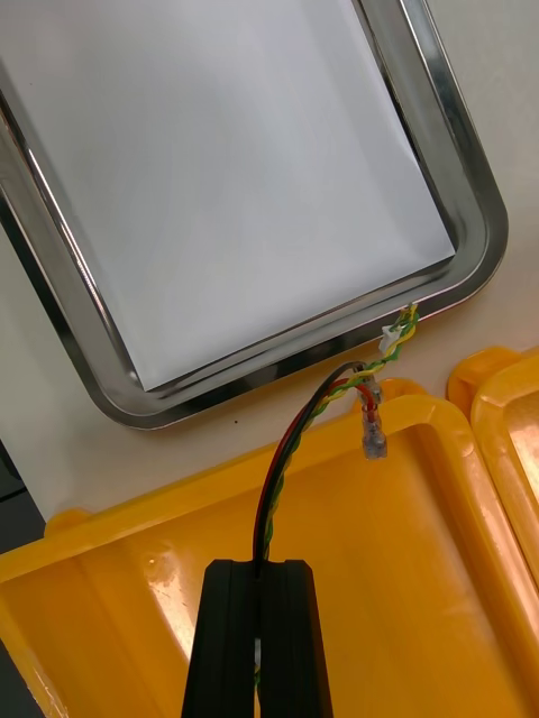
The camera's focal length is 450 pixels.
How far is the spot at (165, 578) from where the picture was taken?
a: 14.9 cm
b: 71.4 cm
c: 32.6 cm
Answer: c
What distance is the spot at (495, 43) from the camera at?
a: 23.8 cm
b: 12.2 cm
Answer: a
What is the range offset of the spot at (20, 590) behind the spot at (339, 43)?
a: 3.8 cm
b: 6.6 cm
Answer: a
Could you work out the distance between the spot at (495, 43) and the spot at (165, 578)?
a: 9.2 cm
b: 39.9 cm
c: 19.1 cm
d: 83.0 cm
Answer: b
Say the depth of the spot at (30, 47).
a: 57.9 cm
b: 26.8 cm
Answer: b
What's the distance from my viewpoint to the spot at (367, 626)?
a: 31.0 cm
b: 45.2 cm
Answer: a
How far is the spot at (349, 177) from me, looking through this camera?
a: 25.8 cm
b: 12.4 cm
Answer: a
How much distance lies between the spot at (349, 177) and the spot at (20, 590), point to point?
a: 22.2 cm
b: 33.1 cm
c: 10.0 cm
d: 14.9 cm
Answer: b
